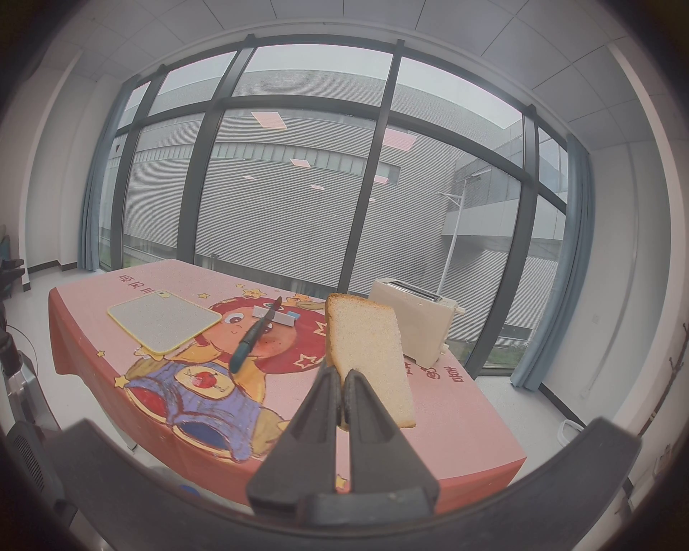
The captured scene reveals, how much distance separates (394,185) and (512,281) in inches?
53.17

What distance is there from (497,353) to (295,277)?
2.215m

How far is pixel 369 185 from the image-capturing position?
1207 millimetres

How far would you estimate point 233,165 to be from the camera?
4.364 feet

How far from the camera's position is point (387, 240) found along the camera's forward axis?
1.378m

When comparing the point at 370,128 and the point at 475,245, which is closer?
the point at 370,128

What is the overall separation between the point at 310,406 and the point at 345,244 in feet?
4.613

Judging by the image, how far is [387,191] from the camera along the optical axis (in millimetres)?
1301

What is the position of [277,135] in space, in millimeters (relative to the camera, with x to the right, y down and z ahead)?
(-549, -1162, 1264)

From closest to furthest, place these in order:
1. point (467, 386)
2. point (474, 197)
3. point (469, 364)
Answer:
1. point (467, 386)
2. point (474, 197)
3. point (469, 364)

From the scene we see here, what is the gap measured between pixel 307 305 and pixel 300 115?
1.544 meters

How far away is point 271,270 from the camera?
1508 mm

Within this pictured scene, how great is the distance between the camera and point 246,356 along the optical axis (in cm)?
26.9

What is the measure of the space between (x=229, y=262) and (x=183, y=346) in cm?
143.7

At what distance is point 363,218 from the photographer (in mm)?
1254

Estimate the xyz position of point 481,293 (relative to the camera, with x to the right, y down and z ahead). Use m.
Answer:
(1.248, 0.156, 1.461)

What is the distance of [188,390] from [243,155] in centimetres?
174.8

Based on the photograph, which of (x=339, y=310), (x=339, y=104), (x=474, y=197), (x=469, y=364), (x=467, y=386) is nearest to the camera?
(x=339, y=310)

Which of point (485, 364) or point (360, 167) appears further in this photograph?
point (485, 364)

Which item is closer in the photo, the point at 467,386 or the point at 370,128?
the point at 467,386

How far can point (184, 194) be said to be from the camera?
1.230 meters

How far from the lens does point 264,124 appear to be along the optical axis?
1237mm

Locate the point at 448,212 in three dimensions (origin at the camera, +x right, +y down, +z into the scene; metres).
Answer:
(0.828, -0.506, 1.320)
